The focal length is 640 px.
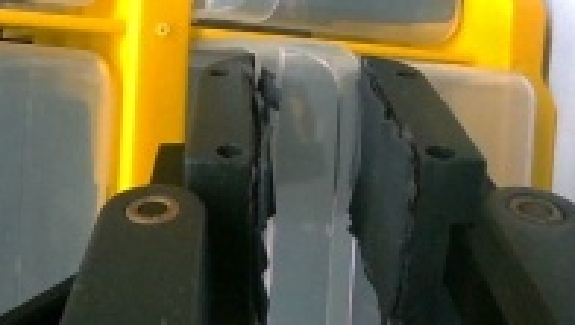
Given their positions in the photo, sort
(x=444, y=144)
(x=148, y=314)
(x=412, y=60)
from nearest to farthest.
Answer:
(x=148, y=314), (x=444, y=144), (x=412, y=60)

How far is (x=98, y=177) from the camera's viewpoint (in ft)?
0.375

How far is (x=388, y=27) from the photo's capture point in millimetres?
151

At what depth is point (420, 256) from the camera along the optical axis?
0.266 ft

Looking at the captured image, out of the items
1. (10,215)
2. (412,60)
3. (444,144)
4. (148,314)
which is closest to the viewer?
(148,314)

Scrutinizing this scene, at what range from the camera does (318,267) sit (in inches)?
3.93

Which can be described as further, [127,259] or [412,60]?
[412,60]

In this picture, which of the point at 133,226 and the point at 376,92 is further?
the point at 376,92

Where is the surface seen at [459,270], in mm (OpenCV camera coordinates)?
(20, 13, 79)

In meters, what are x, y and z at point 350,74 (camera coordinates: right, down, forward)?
(0.010, -0.014, 0.099)

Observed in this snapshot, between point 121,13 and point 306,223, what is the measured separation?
50 millimetres

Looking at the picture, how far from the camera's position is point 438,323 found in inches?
3.30

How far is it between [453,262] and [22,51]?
0.245 feet

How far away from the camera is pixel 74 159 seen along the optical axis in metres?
0.111

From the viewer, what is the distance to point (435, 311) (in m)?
0.084

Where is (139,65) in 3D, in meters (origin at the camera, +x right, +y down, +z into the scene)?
(-0.026, -0.017, 0.111)

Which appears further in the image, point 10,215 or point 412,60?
point 412,60

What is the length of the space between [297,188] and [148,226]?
0.103ft

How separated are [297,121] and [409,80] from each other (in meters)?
0.018

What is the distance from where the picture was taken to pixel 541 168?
17.2cm

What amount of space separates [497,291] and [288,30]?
7.7 centimetres

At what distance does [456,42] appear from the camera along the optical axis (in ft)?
0.541
